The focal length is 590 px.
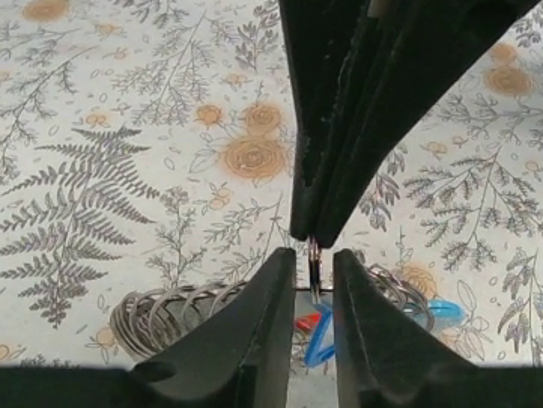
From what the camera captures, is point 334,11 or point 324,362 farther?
point 324,362

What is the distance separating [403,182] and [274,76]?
0.474 ft

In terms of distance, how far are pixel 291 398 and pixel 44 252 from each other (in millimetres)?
170

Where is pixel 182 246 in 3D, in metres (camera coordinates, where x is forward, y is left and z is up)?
(0.357, 0.052, -0.025)

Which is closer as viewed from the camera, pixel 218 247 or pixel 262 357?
pixel 262 357

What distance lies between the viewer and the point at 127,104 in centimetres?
44.3

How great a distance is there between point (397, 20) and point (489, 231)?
299 millimetres

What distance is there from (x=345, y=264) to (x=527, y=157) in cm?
32.0

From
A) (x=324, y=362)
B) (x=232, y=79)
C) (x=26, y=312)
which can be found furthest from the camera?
(x=232, y=79)

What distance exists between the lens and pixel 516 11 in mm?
82

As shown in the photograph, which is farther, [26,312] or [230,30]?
[230,30]

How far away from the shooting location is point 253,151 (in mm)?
409

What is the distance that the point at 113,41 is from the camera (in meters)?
0.498

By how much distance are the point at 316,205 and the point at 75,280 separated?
0.246 meters

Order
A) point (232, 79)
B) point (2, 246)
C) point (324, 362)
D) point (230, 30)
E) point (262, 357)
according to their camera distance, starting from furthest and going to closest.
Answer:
point (230, 30) → point (232, 79) → point (2, 246) → point (324, 362) → point (262, 357)

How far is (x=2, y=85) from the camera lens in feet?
1.511

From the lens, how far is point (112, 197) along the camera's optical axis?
0.383m

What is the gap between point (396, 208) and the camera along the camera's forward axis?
0.372m

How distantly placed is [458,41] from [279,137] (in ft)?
1.081

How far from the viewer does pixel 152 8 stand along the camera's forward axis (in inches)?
20.85

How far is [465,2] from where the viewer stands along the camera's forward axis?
0.081 m

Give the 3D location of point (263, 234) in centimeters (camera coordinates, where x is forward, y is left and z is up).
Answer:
(36.2, 0.4, -1.8)

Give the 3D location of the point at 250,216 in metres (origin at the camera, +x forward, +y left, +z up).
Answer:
(0.371, 0.012, -0.007)
